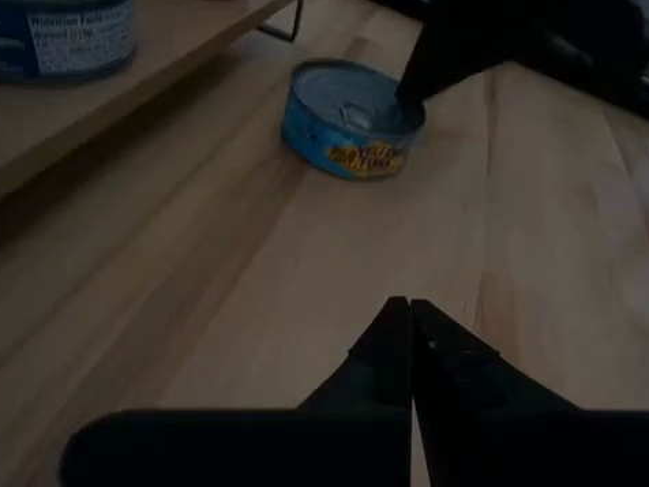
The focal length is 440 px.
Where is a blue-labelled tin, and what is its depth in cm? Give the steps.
Position in the image: (349, 127)
Endpoints: (289, 93), (410, 148)
Apparent span = √((410 - 289)² + (148 - 93)²) = 133 px
Actual span ≈ 7.6 cm
Distance from the camera = focal length × actual span / apparent span = 440 × 7.6 / 133 = 25.1 cm
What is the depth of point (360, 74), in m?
0.287
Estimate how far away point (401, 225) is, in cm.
24.8
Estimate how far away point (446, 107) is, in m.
0.371
